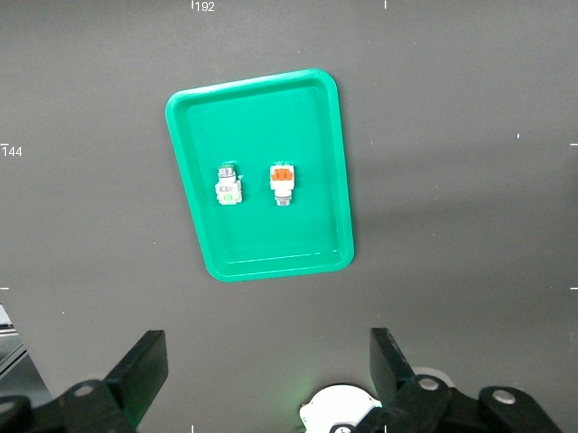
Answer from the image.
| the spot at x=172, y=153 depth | 59.2cm. |
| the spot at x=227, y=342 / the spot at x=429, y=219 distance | 47.1cm. |
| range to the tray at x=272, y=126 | 56.2cm. |
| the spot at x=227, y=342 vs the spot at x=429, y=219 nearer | The spot at x=429, y=219. |
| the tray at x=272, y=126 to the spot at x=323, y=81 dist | 10.8cm. |
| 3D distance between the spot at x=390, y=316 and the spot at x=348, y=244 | 19.1cm. |
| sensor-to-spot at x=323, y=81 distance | 50.6cm. |
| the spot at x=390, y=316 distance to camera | 67.9cm. |
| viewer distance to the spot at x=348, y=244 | 59.8cm. |
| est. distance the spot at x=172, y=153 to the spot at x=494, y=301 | 64.4cm. |
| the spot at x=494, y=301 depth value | 65.1cm. |
